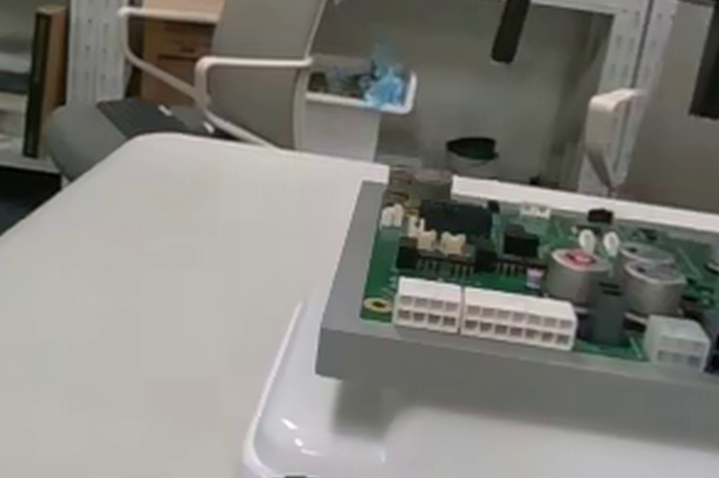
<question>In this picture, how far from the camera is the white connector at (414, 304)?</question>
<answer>approx. 28.8 centimetres</answer>
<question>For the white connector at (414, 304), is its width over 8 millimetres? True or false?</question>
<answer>true</answer>
